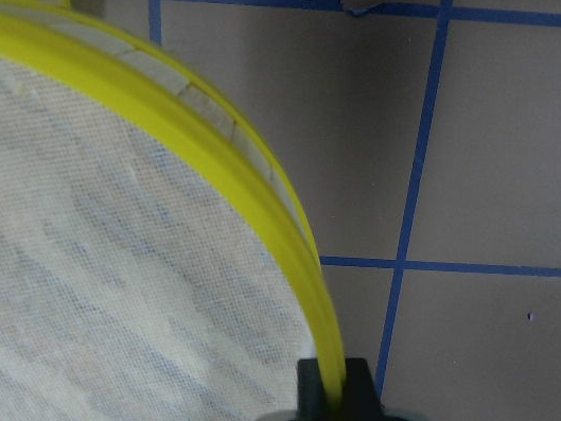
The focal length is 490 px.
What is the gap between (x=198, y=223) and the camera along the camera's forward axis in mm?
160

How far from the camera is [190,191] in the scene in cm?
15.5

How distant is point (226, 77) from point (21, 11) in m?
0.320

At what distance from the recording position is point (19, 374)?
207 mm

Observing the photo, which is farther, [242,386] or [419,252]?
[419,252]

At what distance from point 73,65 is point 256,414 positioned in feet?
0.491

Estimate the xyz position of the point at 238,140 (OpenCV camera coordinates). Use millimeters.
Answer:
(-10, -17, 119)

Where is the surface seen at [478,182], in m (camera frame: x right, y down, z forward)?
(0.187, -0.026, 0.455)

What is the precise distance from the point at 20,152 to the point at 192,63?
0.863 feet

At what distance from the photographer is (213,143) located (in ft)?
0.356

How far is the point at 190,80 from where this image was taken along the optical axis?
0.128m

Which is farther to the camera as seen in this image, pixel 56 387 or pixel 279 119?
pixel 279 119

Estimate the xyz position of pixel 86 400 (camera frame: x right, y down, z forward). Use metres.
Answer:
(-0.083, 0.081, 0.214)

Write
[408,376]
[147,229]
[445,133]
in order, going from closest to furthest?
[147,229]
[445,133]
[408,376]

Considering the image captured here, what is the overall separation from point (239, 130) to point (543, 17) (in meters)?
0.379

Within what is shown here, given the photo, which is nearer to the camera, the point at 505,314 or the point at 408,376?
the point at 505,314

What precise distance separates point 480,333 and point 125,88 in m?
0.516

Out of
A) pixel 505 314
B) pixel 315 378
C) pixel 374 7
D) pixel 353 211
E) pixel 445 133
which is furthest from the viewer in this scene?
pixel 505 314

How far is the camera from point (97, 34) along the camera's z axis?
4.59 inches

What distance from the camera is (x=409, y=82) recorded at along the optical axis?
0.419m

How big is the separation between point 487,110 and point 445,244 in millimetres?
136

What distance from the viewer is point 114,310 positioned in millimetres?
199

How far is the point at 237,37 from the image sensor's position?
410 millimetres
